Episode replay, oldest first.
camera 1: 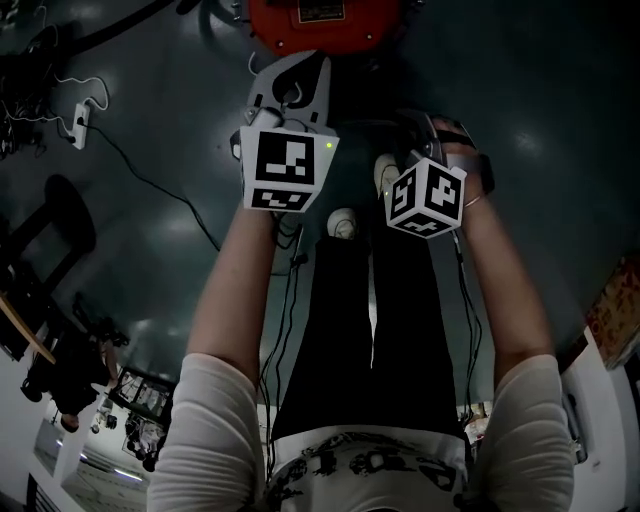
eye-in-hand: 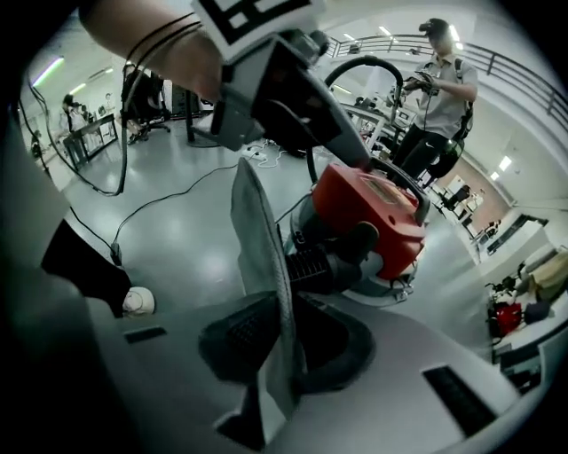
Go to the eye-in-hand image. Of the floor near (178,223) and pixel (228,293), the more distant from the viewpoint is the floor near (178,223).
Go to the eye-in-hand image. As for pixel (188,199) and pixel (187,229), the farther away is pixel (188,199).
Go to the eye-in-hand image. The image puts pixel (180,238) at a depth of 52.1 cm.
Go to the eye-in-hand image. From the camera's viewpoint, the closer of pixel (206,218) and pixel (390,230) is pixel (390,230).
